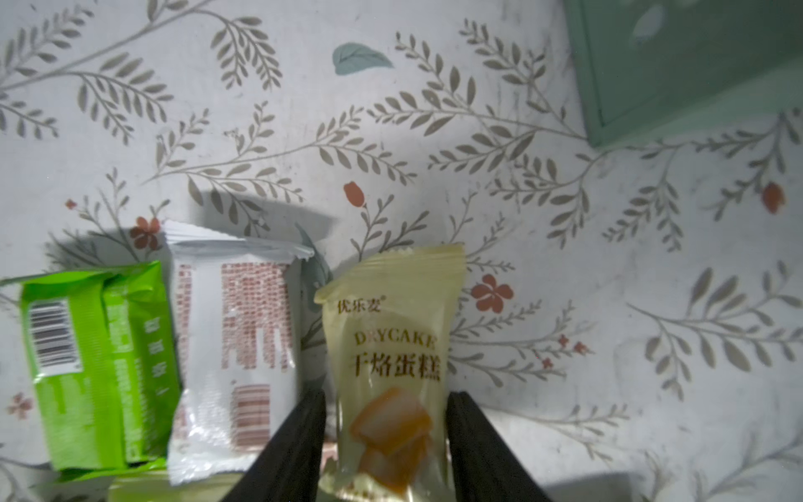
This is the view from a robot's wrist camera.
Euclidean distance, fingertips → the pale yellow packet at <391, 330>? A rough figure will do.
~1 inch.
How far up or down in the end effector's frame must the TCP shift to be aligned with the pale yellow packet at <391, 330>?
It's 2.4 cm up in the gripper's frame.
